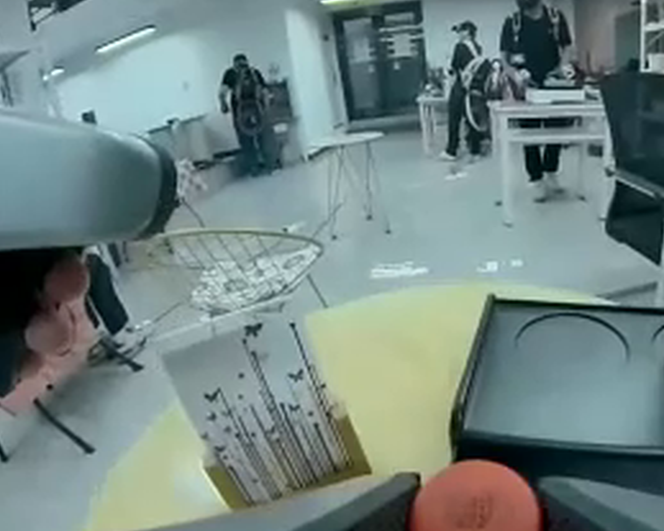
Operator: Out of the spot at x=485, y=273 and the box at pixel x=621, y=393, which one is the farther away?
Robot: The spot at x=485, y=273 is further.
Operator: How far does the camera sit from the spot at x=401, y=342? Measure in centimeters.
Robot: That's 41.6 cm.
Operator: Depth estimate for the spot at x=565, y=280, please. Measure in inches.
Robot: The depth is 66.4 in.
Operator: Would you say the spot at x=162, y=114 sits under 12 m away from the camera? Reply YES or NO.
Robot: YES
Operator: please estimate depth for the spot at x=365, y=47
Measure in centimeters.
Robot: 544.7 cm, roughly.
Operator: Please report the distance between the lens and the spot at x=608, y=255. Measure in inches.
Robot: I'd estimate 70.1 in.
